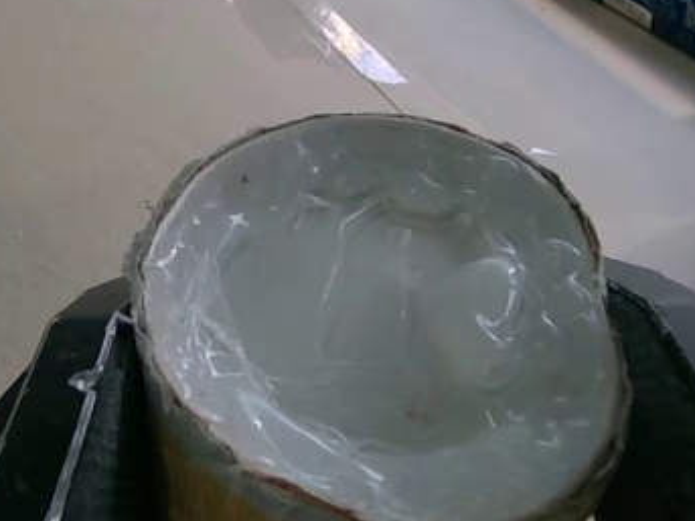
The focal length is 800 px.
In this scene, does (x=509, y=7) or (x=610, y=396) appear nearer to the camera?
(x=610, y=396)

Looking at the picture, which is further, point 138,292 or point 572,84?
point 572,84

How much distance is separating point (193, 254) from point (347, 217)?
1.8 cm

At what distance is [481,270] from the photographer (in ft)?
0.284

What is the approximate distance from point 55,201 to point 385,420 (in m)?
0.274

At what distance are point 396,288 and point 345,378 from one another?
12 mm

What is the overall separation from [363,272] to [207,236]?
17 millimetres

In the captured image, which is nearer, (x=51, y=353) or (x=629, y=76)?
(x=51, y=353)

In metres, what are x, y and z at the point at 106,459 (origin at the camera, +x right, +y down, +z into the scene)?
(-0.020, 0.017, 0.068)

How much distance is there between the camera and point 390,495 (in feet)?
0.228

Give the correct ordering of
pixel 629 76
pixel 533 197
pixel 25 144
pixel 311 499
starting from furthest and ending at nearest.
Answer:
pixel 629 76 > pixel 25 144 > pixel 533 197 > pixel 311 499

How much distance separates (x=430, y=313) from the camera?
84 mm

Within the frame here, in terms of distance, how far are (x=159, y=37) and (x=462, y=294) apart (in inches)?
14.27

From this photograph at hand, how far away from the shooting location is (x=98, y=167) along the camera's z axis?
334 millimetres

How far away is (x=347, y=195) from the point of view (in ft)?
0.298

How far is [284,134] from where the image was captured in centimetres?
9.2

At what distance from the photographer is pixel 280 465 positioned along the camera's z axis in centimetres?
6.9

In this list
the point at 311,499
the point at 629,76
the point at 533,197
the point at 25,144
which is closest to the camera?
the point at 311,499

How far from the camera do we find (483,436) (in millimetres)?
75

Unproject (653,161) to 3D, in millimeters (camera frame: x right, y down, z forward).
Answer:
(138, -46, 370)

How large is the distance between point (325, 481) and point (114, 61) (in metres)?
0.358

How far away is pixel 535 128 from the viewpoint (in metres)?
0.380

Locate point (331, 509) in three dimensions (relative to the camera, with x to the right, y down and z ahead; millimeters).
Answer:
(-1, 20, 67)
